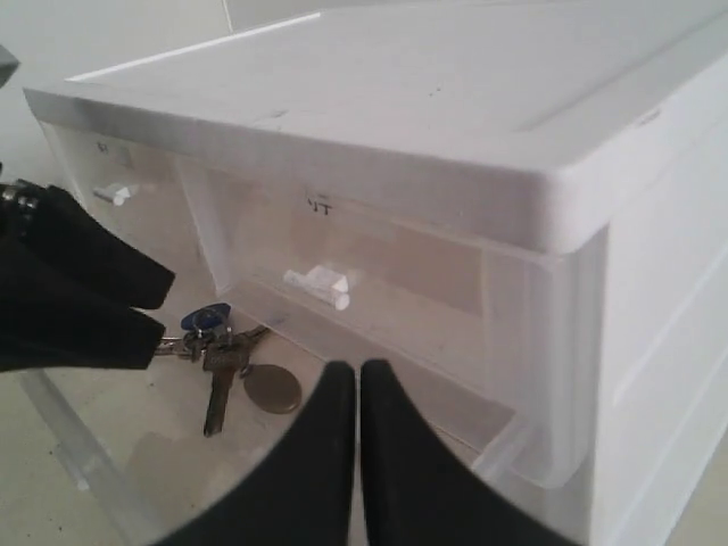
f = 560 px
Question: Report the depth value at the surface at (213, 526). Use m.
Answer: Somewhere near 0.062 m.

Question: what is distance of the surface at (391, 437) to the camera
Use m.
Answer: About 0.084 m from the camera.

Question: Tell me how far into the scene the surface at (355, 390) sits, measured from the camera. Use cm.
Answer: 10.2 cm from the camera.

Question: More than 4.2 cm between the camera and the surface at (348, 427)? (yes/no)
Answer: Yes

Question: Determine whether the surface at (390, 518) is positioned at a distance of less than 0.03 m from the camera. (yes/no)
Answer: No

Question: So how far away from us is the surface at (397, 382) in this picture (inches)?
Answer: It's about 4.1 in away.

